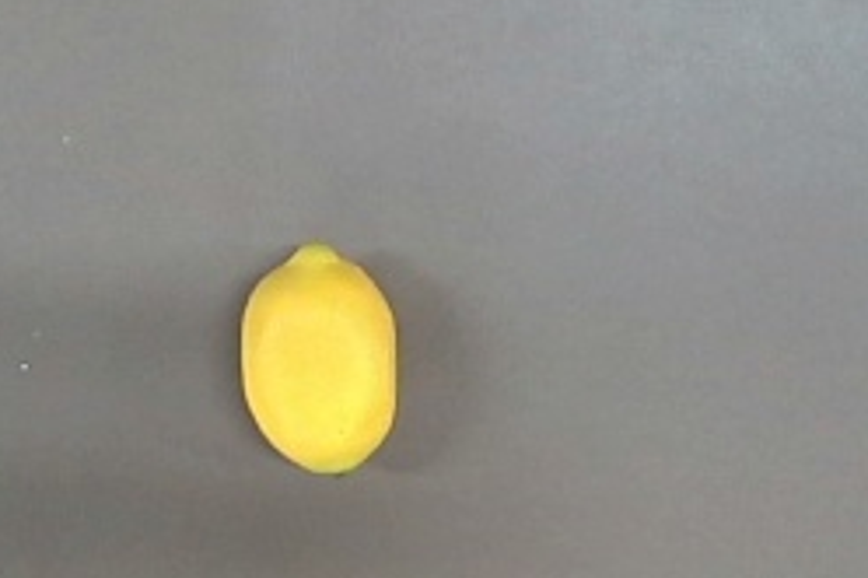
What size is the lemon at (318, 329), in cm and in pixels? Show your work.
True size ≈ 8.9 cm
Endpoints: (318, 243), (318, 471)
Apparent size = 471 - 243 = 228 px
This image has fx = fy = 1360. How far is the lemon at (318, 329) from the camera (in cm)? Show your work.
Depth = focal length × true size / apparent size = 1360 × 8.9 / 228 = 53.1 cm
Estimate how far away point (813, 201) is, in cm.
55.5
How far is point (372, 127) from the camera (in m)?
0.555
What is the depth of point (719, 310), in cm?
56.3
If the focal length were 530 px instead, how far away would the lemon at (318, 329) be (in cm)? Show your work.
Depth = focal length × true size / apparent size = 530 × 8.9 / 228 = 20.7 cm
